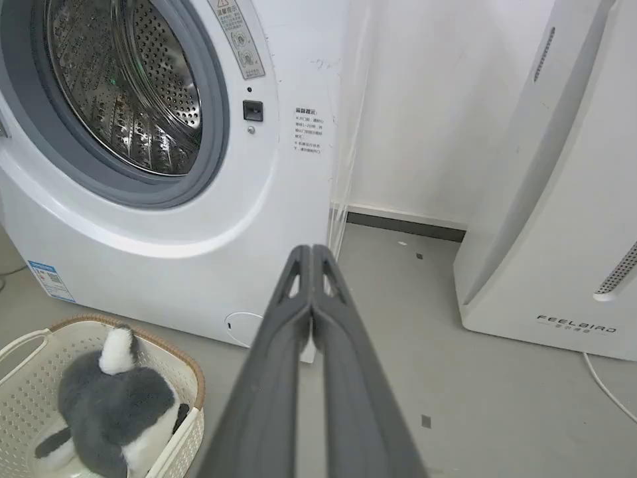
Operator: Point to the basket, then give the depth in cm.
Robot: (x=8, y=392), 45.0 centimeters
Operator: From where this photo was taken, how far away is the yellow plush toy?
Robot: This photo doesn't show any yellow plush toy.
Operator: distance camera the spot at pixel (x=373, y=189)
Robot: 96.4 centimeters
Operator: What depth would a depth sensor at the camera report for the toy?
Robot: 44.4 centimeters
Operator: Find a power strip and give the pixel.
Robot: This image doesn't seem to have a power strip in it.
